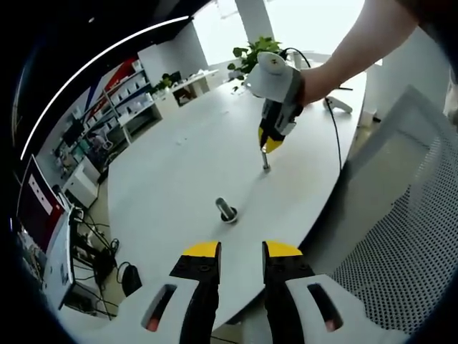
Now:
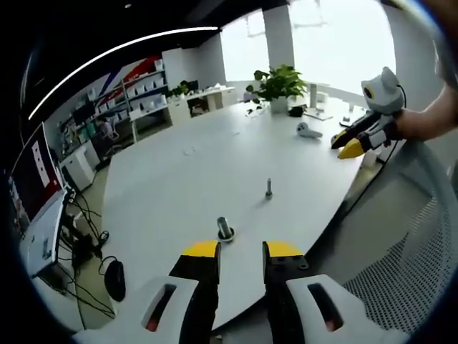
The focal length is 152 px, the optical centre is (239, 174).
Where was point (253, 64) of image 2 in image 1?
[231, 42]
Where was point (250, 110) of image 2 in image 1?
[236, 87]
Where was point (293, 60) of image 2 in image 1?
[271, 31]
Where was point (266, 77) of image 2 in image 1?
[246, 53]
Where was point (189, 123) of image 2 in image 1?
[178, 113]
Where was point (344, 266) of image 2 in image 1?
[356, 232]
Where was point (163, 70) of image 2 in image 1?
[142, 69]
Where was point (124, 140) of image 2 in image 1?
[119, 146]
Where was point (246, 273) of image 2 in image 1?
[255, 253]
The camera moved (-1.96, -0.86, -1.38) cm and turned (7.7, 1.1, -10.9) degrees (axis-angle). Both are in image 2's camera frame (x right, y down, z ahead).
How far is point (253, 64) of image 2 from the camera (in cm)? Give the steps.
Same point in image 1: (231, 42)
Lens distortion: too large to triangulate
Depth by eye ≈ 312.9 cm
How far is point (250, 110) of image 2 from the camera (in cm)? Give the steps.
Same point in image 1: (236, 87)
Lens distortion: too large to triangulate
Depth by eye ≈ 91.1 cm
